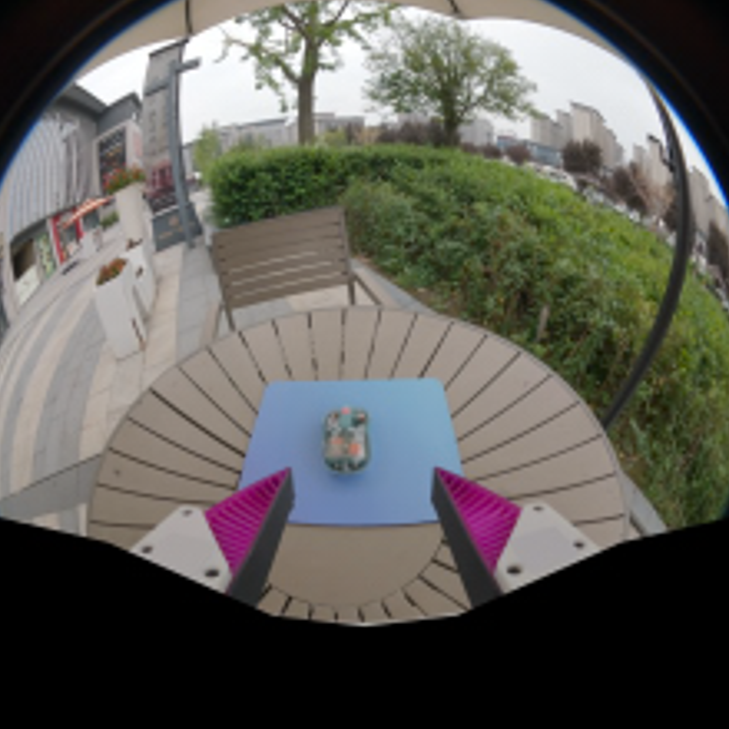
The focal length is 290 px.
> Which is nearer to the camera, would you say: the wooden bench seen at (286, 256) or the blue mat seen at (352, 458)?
It's the blue mat.
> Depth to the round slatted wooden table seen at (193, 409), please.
That's 39.2 cm.
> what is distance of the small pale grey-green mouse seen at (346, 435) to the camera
About 32.3 cm from the camera.
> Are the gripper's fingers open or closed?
Open
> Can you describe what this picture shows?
A gripper with magenta-lined fingers is held over a round slatted outdoor table with a patterned computer mouse on a blue mat, beside a green hedge and a paved walkway.
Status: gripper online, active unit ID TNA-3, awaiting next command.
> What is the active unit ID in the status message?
The active unit ID is TNA-3.
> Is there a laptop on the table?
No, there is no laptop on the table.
